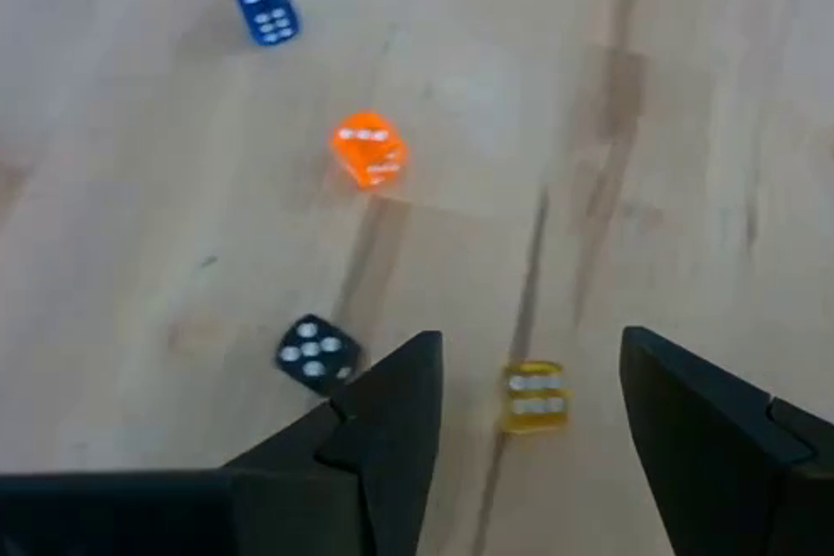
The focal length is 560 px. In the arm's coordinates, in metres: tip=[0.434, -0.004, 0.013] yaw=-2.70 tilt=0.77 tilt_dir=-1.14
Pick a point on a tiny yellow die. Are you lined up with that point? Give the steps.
Tiny yellow die: at (536, 395)
Spot straight below the gripper: (536, 376)
Gap right in the picture ≈ -0.001 m
Gap up in the picture ≈ -0.004 m
Picture right, in the arm's axes = (cos(yaw), sin(yaw)) = (cos(-2.70), sin(-2.70)) = (-0.904, -0.427)
Picture up, in the arm's axes = (-sin(yaw), cos(yaw)) = (0.427, -0.904)
Move = gap right · picture right + gap up · picture up = -0.001 · (-0.904, -0.427) + (-0.004) · (0.427, -0.904) = (-0.001, 0.004) m
Goal = tip + move = (0.434, -0.004) + (-0.001, 0.004) = (0.433, 0.000) m
Length of the move = √((-0.001)² + 0.004²) = 0.004 m
Lined up (within 0.02 m)? 0.004 < 0.02, so yes
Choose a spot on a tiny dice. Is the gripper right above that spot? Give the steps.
Tiny dice: at (317, 355)
Spot straight below the gripper: (536, 376)
Gap right in the picture ≈ -0.047 m
Gap up in the picture ≈ 0.003 m
Picture right, in the arm's axes = (cos(yaw), sin(yaw)) = (cos(-2.70), sin(-2.70)) = (-0.904, -0.427)
Picture up, in the arm's axes = (-sin(yaw), cos(yaw)) = (0.427, -0.904)
Move = gap right · picture right + gap up · picture up = -0.047 · (-0.904, -0.427) + 0.003 · (0.427, -0.904) = (0.044, 0.017) m
Goal = tip + move = (0.434, -0.004) + (0.044, 0.017) = (0.478, 0.013) m
Length of the move = √(0.044² + 0.017²) = 0.047 m
Lined up (within 0.02 m)? 0.047 ≥ 0.02, so no
